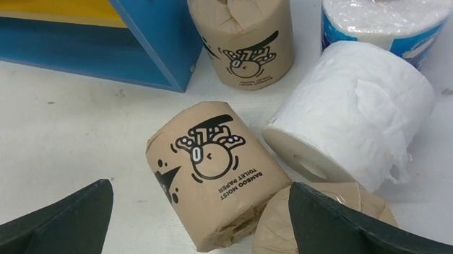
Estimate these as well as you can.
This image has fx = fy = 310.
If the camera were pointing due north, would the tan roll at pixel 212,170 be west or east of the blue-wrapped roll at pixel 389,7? West.
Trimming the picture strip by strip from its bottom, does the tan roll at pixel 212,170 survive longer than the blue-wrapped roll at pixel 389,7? No.
